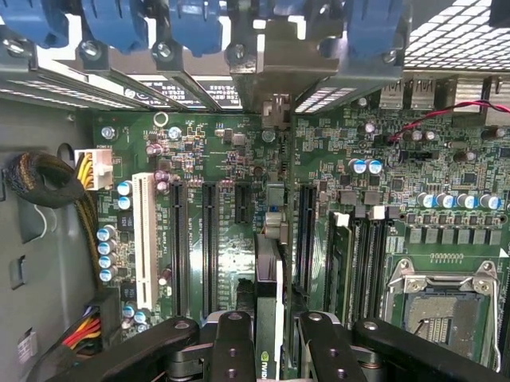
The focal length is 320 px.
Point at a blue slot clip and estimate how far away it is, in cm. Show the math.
Position in the image: (195, 24)
Edge pixels: (171, 28), (221, 28)
Apparent size = 221 − 171 = 50 px
Real size ≈ 1.2 cm
Depth = focal length × real size / apparent size = 320 × 1.2 / 50 = 7.7 cm
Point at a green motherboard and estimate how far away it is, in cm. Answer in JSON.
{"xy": [446, 159], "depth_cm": 19.7}
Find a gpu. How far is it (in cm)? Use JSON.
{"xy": [268, 294], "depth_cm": 12.9}
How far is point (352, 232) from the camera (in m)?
0.200
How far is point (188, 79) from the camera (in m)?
0.101
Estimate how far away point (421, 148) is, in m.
0.195
